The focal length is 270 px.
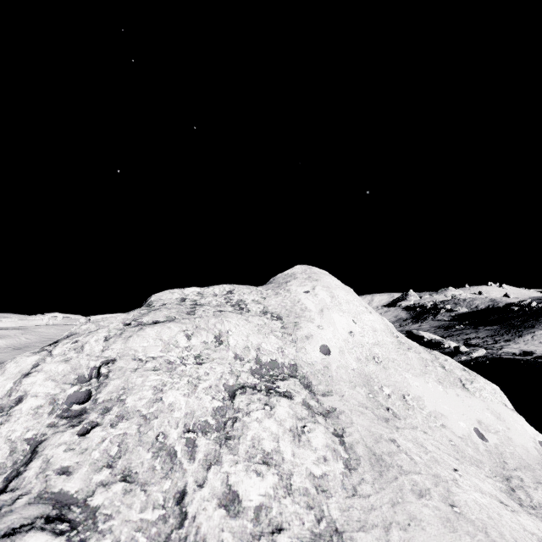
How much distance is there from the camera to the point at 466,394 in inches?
67.8

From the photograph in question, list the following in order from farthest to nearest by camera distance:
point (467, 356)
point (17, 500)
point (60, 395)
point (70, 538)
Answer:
point (467, 356), point (60, 395), point (17, 500), point (70, 538)

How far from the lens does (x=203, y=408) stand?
3.35ft

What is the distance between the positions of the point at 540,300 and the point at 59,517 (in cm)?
5411

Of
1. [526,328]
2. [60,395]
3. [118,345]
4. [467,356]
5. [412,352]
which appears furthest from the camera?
[526,328]

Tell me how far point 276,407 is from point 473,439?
1173 mm

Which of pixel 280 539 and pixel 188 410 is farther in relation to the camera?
pixel 188 410

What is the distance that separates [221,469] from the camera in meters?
0.85

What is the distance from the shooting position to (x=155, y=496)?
78cm

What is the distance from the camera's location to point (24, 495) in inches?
29.1

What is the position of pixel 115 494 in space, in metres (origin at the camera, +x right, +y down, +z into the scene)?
(-0.44, 0.63, 0.76)

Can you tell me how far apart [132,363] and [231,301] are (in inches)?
34.4

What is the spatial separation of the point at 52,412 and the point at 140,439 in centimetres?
39

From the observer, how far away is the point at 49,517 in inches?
27.1

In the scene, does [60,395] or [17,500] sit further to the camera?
[60,395]

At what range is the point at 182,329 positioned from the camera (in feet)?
4.33

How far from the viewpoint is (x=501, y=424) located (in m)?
1.57

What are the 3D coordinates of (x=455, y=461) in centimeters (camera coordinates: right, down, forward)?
(81, 84, 119)

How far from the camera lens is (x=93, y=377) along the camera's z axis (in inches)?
44.3

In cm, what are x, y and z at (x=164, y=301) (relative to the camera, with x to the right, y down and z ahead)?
(-73, 21, 186)

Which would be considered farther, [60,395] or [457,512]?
[60,395]

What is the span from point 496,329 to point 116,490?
3698 cm

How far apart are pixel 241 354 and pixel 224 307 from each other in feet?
1.51
